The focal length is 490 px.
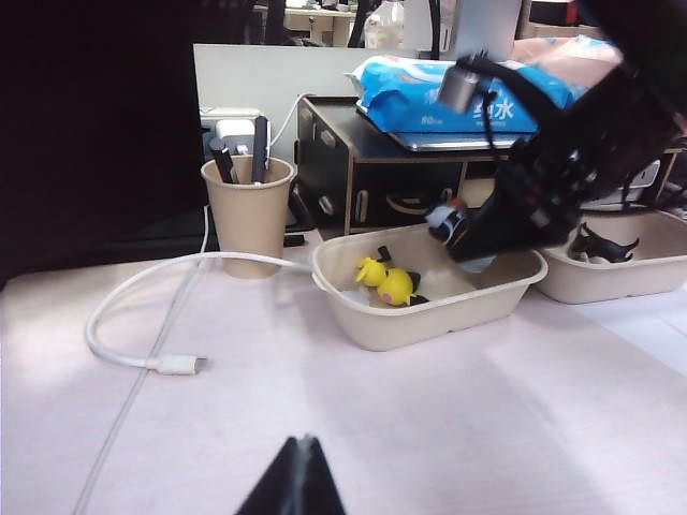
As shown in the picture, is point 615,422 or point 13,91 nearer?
point 13,91

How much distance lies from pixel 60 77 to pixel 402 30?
0.721m

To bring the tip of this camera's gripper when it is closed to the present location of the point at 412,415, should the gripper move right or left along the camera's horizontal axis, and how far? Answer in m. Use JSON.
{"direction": "right", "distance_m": 0.047}

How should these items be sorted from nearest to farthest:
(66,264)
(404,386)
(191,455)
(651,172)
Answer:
1. (191,455)
2. (404,386)
3. (66,264)
4. (651,172)

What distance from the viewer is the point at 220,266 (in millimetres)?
447

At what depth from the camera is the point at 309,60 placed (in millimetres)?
567

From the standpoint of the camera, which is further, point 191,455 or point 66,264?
point 66,264

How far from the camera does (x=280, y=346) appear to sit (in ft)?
1.172

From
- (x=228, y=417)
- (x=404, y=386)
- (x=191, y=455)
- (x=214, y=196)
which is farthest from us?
(x=214, y=196)

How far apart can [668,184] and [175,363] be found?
51.6 centimetres

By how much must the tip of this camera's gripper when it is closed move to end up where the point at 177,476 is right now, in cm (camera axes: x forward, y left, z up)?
(16.5, 8.4, -7.8)

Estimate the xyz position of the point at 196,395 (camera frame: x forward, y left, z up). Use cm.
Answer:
(31.1, 9.9, -8.7)

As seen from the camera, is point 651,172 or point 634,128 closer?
point 634,128

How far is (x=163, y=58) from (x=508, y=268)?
320 mm

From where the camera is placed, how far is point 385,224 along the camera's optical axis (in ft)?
1.415

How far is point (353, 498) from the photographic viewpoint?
0.838 feet

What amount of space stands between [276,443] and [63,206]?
21.8cm

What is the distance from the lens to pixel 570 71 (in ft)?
1.741

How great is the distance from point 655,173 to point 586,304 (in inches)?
7.53

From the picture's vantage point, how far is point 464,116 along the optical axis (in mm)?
434

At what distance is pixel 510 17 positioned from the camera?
544 millimetres

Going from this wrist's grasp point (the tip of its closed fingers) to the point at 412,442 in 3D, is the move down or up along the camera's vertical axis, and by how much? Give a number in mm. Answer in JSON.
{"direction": "down", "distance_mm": 71}

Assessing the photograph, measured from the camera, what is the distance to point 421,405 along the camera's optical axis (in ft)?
1.034

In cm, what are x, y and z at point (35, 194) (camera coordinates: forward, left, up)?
(31.9, 20.6, 4.2)

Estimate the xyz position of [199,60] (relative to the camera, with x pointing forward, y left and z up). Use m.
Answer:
(0.537, 0.168, 0.217)

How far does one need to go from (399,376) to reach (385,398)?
0.080ft

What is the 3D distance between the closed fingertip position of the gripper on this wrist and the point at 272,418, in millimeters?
215
